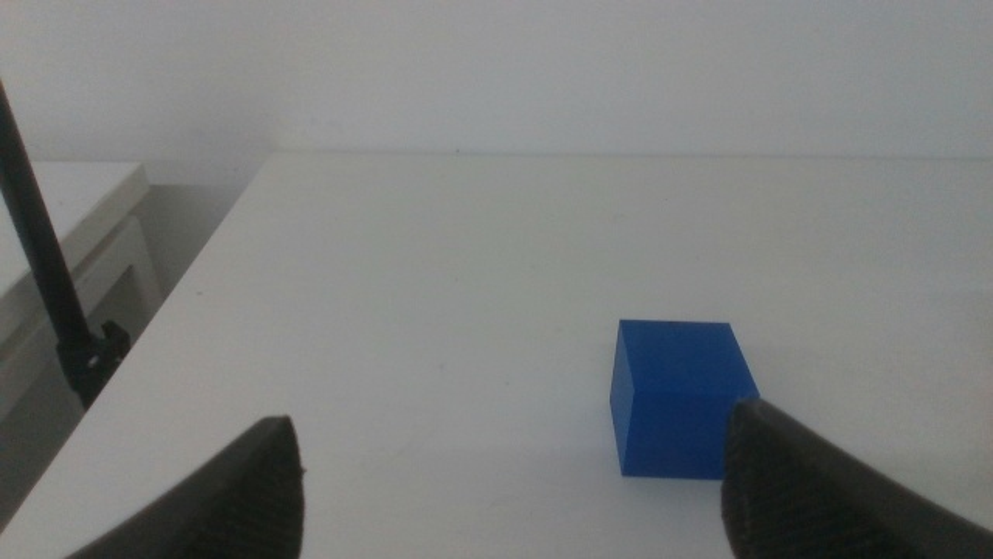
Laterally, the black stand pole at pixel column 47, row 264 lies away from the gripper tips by 264 mm to the left.
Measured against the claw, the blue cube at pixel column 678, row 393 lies right.
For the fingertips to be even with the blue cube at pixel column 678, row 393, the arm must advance 147 mm.
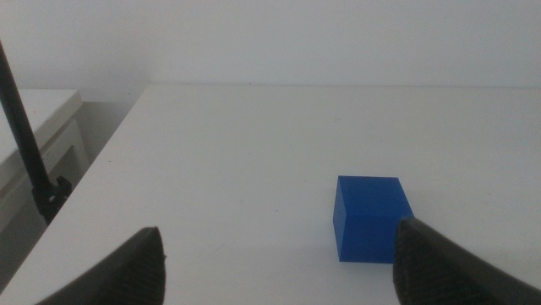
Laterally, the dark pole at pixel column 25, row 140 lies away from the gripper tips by 262 mm to the left.
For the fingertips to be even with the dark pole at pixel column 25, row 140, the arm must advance 285 mm.
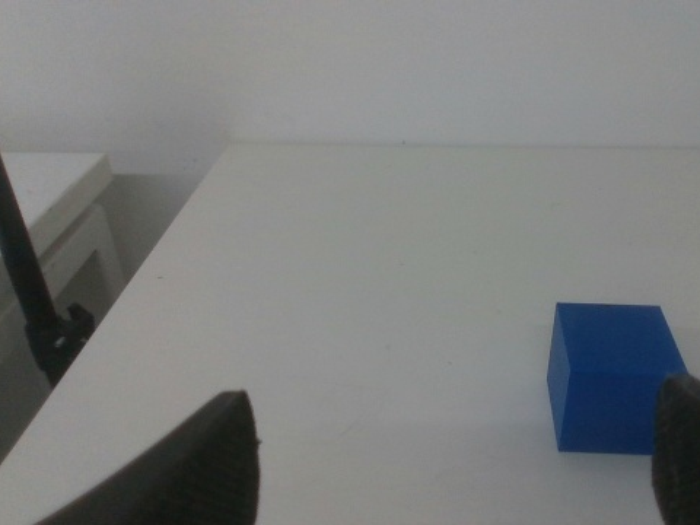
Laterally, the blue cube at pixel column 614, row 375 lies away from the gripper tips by 70 mm to the right.
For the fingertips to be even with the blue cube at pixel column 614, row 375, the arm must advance 146 mm.
